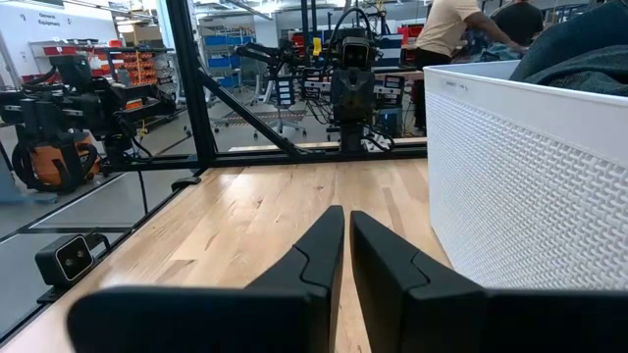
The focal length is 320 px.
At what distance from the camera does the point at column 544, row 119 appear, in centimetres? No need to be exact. Its depth is about 16 centimetres.
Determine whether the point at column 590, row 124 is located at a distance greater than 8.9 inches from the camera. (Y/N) N
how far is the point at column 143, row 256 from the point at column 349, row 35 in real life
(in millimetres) Somewhere around 499 millimetres.
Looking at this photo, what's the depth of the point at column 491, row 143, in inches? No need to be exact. I'd estimate 9 inches.
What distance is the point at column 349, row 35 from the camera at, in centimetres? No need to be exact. Estimated at 58 centimetres.
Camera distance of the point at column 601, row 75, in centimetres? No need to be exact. I'd say 23 centimetres.
